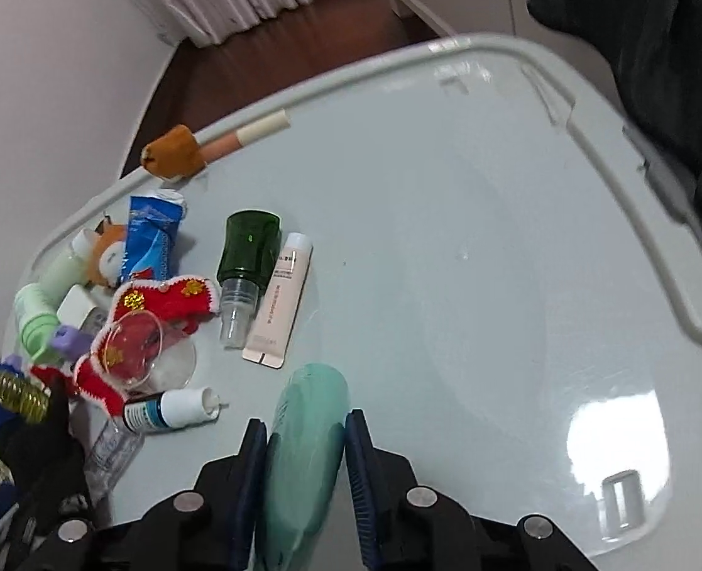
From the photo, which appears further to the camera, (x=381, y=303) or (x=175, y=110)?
(x=175, y=110)

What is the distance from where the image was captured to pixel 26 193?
61.3 centimetres

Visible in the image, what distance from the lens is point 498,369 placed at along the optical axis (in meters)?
0.182

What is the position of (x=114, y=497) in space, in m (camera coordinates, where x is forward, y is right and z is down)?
(0.202, -0.168, 0.150)

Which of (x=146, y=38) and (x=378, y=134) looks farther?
(x=146, y=38)

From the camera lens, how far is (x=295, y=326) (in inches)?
9.00

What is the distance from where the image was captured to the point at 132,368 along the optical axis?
0.711ft

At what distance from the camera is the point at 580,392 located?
0.163 metres

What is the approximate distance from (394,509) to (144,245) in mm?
259

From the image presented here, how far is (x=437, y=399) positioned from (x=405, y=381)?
20mm

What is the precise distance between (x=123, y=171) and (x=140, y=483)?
1098 millimetres

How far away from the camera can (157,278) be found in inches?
9.95

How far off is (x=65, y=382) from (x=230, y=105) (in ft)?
3.586

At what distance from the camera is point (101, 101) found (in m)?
0.941

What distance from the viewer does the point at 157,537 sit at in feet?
0.172

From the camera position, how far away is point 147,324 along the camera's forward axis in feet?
0.743

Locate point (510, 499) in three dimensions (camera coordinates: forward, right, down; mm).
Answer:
(149, 79, 98)

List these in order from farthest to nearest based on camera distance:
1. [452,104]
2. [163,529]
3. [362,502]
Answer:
[452,104] → [362,502] → [163,529]

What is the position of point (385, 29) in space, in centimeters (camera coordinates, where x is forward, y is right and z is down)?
(106.1, 14.1, -85.4)

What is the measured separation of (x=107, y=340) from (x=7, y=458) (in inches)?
5.50

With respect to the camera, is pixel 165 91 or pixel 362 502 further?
pixel 165 91

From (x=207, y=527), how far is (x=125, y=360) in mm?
195

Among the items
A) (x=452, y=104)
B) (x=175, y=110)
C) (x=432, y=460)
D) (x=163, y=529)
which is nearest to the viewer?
(x=163, y=529)
